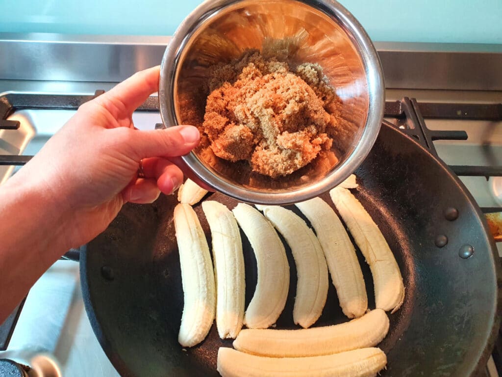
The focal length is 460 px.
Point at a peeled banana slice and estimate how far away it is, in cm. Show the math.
Pixel: (316, 337)
Endpoints: (235, 347), (387, 329)
Size in pixels = sqrt((387 - 235)^2 + (347 - 329)^2) = 153 px
Real size ≈ 14.5 cm
Distance = focal length * real size / size in pixels = 460 * 14.5 / 153 = 43.6 cm
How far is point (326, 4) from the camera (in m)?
0.373
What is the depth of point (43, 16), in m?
0.593
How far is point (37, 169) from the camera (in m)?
0.376
